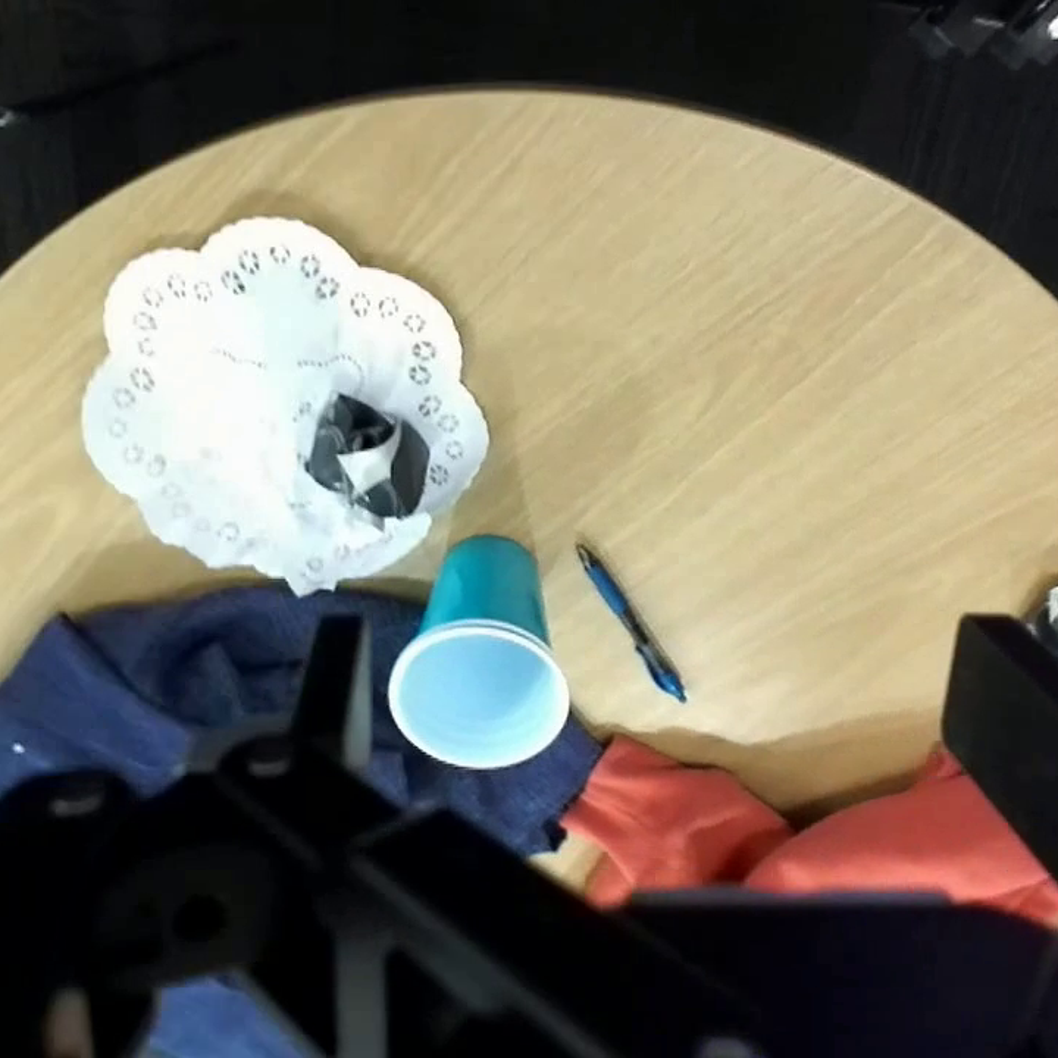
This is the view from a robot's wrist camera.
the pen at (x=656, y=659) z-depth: 0.703 metres
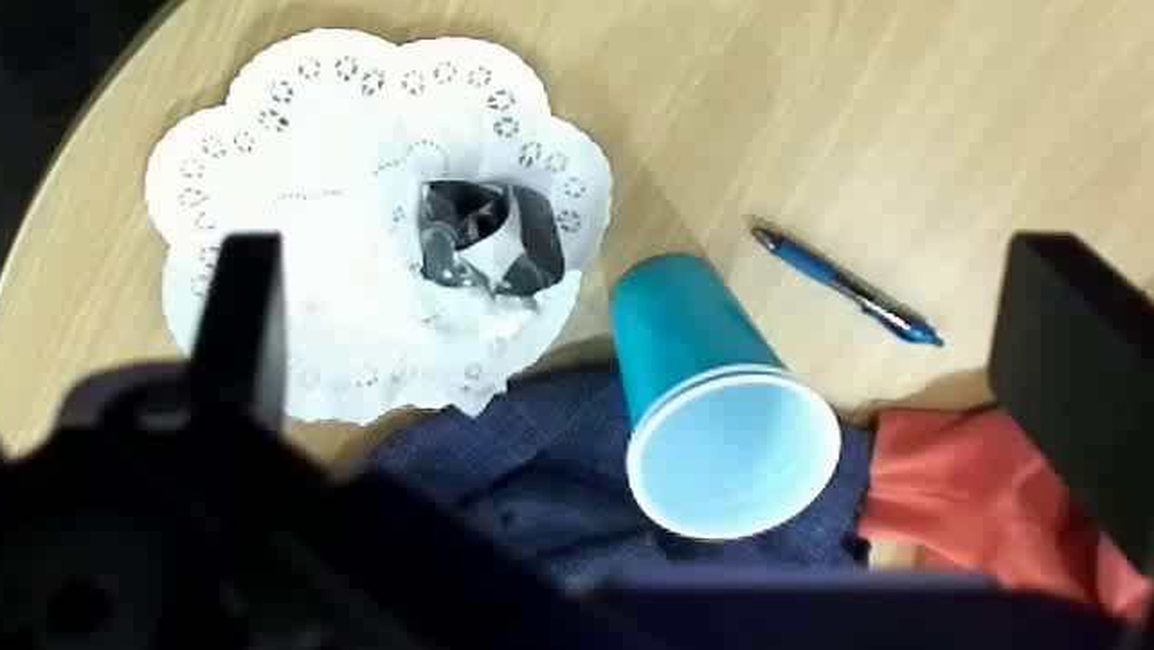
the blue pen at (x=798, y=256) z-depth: 0.694 metres
